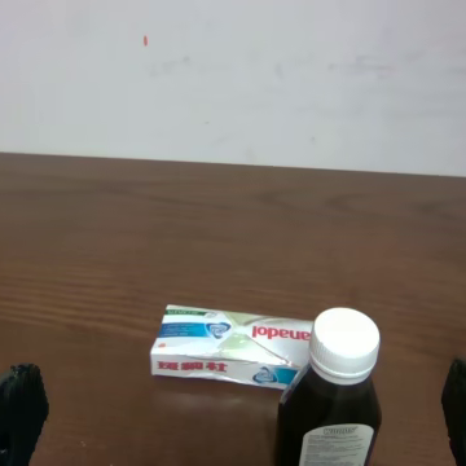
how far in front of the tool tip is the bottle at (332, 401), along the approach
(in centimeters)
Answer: 6.7 centimetres.
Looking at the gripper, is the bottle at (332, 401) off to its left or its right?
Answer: Right.
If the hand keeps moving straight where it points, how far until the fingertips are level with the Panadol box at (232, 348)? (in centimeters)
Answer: 14.8 centimetres.
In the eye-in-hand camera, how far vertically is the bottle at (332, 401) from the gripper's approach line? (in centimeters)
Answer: Down by 8.0 centimetres.
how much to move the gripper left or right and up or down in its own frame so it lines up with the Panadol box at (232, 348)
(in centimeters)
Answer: Left by 0.1 centimetres / down by 12.1 centimetres.
